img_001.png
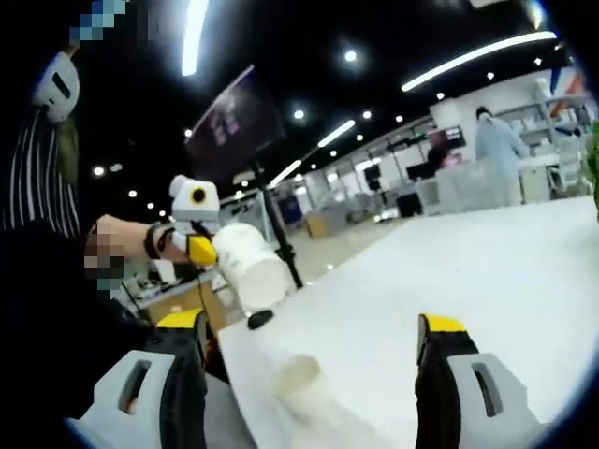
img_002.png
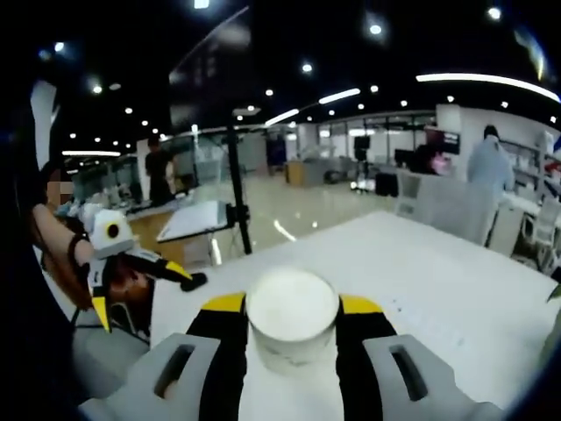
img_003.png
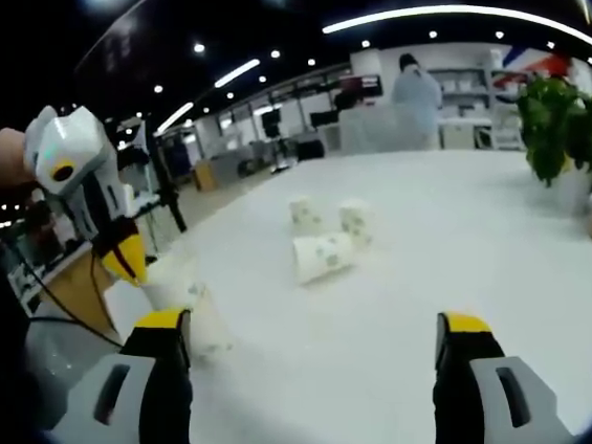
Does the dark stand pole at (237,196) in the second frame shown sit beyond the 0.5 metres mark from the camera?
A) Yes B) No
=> A)
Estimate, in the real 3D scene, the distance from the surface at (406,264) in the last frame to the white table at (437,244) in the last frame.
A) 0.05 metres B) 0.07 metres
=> B)
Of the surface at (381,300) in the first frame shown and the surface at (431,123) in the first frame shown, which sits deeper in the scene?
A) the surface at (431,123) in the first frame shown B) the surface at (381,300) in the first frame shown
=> A)
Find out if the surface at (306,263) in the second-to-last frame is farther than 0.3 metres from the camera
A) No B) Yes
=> B)
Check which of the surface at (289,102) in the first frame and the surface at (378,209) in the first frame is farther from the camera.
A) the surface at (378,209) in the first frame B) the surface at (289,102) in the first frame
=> A)
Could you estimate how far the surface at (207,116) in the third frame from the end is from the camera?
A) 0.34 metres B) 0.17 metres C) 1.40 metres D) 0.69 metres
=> D)
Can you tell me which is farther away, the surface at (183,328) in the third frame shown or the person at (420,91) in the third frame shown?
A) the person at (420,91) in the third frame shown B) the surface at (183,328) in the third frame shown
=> A)
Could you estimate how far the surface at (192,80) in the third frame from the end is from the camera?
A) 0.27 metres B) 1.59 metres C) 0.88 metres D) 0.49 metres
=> B)
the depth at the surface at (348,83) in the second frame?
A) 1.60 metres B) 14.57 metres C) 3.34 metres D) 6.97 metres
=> C)
